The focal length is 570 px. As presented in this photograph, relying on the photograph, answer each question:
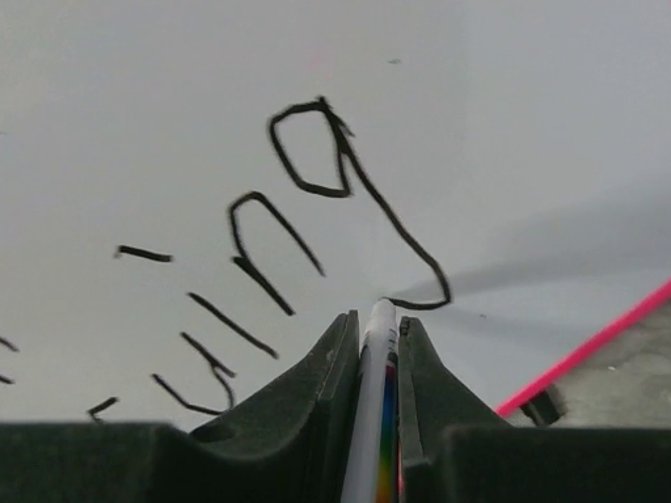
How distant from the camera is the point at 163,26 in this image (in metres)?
0.17

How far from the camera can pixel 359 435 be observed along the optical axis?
0.318 feet

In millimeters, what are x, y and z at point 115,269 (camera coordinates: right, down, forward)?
(-79, 7, 218)

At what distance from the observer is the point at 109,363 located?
242 mm

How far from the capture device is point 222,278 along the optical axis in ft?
0.69

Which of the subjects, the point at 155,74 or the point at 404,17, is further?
the point at 155,74

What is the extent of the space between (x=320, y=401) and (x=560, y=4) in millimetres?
120

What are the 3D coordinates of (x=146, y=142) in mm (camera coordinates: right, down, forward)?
(-60, -35, 189)

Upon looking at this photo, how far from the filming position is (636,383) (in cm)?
20.6

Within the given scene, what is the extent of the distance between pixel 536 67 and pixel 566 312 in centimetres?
8.5

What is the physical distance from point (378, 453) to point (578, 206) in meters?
0.12

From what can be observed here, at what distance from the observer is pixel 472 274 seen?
0.619ft

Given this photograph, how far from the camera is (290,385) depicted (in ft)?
0.32

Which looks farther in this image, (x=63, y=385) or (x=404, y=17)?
(x=63, y=385)

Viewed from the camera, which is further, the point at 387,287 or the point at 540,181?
the point at 387,287

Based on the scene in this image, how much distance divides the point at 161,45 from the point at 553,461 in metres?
0.17

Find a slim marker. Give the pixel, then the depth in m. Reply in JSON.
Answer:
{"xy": [374, 402], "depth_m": 0.108}

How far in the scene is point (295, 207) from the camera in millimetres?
190
